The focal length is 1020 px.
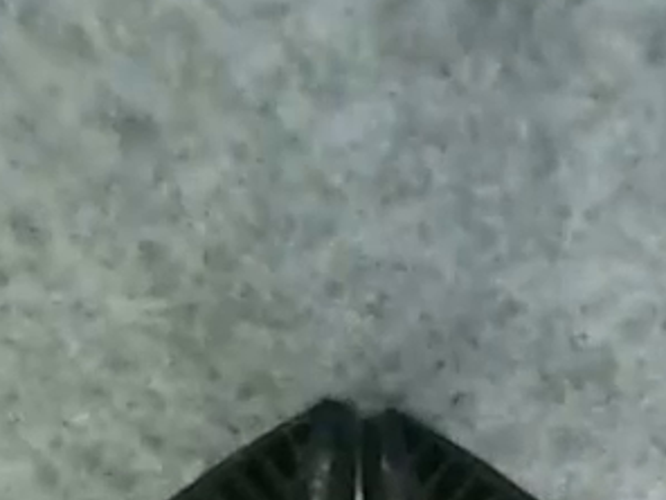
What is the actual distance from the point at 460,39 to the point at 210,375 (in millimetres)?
60

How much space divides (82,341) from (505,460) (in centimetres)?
6.3

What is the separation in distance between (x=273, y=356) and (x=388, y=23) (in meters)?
0.050

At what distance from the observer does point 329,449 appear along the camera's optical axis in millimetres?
118

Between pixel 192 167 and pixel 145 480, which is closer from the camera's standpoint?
pixel 192 167

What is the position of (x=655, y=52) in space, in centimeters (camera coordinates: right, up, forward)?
(3.9, 2.4, 12.1)

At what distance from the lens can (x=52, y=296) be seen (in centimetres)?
14.5

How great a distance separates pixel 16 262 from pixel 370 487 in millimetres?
58

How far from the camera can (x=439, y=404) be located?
0.478ft

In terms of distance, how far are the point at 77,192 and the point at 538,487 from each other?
0.078 metres

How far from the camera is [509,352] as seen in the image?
14.1cm

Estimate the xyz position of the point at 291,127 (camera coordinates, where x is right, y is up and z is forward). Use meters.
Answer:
(-0.005, 0.016, 0.130)

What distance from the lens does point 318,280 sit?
0.457 feet

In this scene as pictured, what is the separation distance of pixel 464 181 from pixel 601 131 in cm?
1.8

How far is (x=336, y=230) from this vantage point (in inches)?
5.35

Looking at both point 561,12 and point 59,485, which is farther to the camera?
point 59,485

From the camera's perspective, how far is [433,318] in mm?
140

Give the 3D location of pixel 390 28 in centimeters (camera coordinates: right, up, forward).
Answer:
(0.7, 2.7, 12.3)

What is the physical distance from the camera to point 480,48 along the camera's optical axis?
12.3 centimetres

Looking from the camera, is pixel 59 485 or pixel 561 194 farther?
pixel 59 485

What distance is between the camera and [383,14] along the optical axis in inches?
4.83
